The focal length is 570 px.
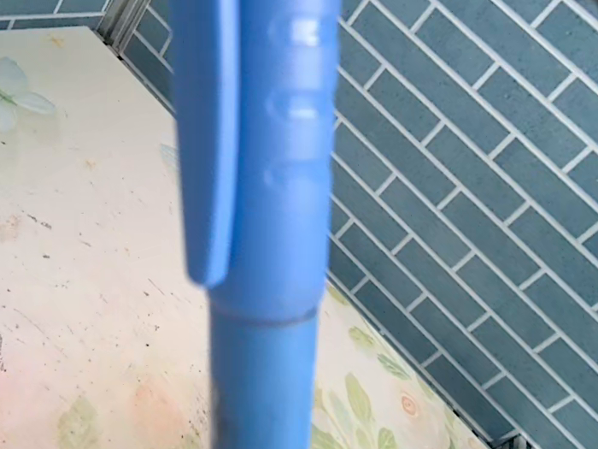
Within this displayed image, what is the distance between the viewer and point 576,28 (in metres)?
0.598

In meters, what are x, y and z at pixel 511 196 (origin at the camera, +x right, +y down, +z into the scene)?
(0.237, -0.032, 0.675)

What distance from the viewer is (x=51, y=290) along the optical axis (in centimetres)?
43.8

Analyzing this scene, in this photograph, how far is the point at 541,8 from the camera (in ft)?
1.979

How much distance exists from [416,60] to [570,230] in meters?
0.243

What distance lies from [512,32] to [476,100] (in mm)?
76

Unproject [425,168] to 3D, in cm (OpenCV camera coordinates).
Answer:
(14.7, -6.3, 69.8)

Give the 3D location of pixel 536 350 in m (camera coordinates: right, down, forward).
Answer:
(0.276, 0.135, 0.722)

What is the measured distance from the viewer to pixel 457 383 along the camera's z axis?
0.774 metres

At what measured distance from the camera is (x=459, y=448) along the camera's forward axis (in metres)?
0.665

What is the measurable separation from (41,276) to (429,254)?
1.522 feet

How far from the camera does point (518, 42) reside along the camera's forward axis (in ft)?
2.036

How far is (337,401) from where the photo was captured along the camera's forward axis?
0.581 meters

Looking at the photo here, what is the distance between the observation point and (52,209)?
1.593 feet

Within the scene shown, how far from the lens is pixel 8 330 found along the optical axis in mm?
395
